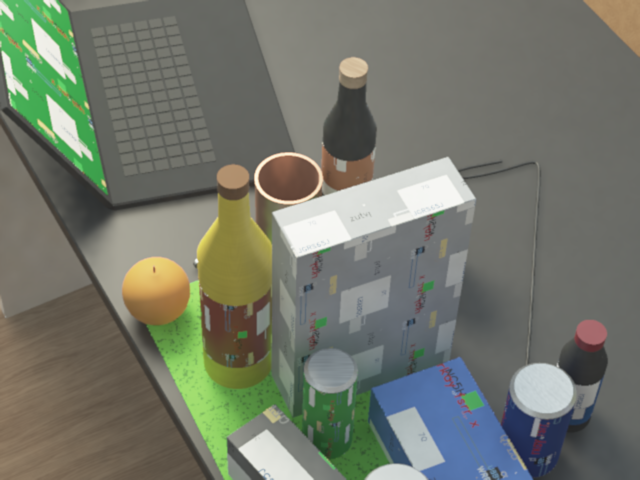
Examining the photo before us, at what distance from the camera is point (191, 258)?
1.70 m

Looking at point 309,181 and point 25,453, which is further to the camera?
point 25,453

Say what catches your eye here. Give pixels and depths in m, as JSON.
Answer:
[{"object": "bottle", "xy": [585, 369], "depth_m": 1.478}]

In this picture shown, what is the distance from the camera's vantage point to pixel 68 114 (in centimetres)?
173.6

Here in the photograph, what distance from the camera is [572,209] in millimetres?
1761

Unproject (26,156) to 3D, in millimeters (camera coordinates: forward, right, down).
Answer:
(1791, -357, -101)

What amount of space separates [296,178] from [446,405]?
347 millimetres

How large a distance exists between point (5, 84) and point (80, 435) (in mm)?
866

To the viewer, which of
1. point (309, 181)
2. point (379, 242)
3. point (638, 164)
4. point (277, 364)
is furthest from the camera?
point (638, 164)

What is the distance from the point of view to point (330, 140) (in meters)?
1.63

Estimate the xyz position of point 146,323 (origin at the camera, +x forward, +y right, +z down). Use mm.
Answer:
(1613, -190, 91)

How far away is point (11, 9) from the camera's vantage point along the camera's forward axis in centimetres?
172.7

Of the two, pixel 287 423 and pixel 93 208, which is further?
pixel 93 208

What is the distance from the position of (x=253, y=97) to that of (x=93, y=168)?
23.9 cm

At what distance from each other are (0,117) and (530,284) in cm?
68.8

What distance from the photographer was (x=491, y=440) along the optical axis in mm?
1477

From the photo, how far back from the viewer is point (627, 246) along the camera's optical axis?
5.666 feet

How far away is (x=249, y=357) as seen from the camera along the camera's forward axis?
1.54 m
